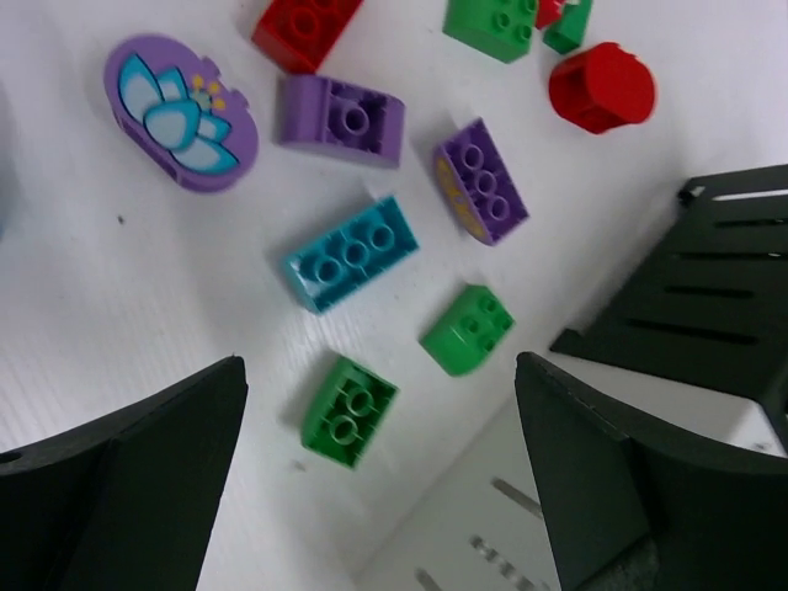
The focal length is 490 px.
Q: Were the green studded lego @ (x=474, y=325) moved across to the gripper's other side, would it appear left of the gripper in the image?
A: yes
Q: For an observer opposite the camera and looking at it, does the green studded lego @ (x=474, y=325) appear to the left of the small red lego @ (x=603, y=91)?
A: no
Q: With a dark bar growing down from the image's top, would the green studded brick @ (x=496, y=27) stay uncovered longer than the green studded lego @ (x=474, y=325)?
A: no
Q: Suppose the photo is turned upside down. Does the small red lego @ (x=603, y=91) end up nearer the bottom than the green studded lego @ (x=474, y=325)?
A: yes
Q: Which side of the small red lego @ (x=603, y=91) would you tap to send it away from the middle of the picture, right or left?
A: left
